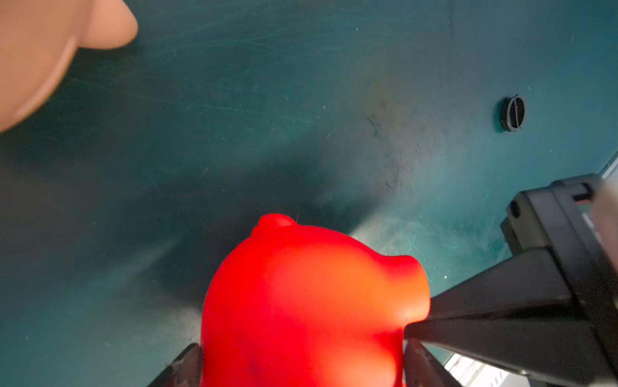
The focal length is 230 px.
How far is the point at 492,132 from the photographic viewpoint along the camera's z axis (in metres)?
0.252

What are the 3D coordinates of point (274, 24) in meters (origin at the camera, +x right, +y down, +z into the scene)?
(-0.022, -0.096, 0.145)

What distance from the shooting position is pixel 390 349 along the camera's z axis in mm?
87

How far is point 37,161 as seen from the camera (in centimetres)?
10.6

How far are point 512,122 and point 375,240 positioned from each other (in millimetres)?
200

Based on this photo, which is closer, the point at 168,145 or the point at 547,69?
the point at 168,145

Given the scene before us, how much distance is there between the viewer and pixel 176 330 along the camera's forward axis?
14.2 centimetres

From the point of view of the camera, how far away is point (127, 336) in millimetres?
130

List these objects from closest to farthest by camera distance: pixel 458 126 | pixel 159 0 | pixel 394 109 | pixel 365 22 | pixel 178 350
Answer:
pixel 159 0 < pixel 178 350 < pixel 365 22 < pixel 394 109 < pixel 458 126

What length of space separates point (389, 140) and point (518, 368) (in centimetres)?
14.8

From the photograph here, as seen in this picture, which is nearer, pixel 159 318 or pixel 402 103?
pixel 159 318

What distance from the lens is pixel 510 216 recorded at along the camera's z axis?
0.130m

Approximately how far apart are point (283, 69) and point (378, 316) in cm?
14.0

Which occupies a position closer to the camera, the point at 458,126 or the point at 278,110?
the point at 278,110

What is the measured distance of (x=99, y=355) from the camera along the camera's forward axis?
12.5 centimetres

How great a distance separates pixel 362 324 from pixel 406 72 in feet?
0.601

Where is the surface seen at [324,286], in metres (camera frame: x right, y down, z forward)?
(0.006, 0.034, 0.090)

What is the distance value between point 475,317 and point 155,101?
0.623ft

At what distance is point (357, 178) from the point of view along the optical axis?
0.612ft

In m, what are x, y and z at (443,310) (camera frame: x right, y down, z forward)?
(0.068, 0.056, 0.117)

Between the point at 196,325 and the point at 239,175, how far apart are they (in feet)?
0.314

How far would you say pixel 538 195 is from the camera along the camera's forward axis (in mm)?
112

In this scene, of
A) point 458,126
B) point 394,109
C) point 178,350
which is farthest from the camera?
point 458,126
